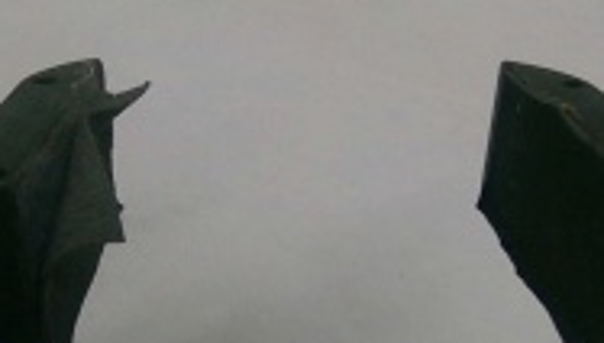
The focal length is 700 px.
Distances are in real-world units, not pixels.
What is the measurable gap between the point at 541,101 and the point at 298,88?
3.98 inches

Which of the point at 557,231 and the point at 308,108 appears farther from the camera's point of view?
the point at 308,108

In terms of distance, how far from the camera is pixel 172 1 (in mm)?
208

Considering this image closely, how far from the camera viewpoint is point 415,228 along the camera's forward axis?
6.59 inches

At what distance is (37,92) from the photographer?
3.76 inches

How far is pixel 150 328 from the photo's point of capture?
5.50 inches

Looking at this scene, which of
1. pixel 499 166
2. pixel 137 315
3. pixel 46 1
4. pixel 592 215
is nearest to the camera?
pixel 592 215

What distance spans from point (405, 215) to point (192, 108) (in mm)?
60

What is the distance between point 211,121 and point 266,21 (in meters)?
0.046

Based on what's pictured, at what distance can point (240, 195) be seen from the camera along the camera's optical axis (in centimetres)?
16.5

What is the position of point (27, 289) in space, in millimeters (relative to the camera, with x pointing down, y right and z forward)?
(13, -31, 78)

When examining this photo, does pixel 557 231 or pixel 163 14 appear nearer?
pixel 557 231

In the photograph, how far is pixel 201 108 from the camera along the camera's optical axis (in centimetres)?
18.1

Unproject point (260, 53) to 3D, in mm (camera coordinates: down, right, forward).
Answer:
(-33, -12, 198)

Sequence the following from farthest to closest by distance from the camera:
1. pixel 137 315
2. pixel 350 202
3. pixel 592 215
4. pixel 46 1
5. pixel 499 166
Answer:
pixel 46 1 → pixel 350 202 → pixel 137 315 → pixel 499 166 → pixel 592 215

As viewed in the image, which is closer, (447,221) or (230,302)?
(230,302)

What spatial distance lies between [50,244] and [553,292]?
66 millimetres

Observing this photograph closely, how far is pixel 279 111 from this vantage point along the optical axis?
0.185m

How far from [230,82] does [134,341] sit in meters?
0.079

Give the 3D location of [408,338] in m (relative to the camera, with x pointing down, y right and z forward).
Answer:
(0.035, 0.022, 0.148)

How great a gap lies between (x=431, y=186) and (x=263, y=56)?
0.060m

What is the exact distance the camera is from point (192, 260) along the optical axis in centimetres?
15.2

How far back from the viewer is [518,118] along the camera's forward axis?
0.338 ft
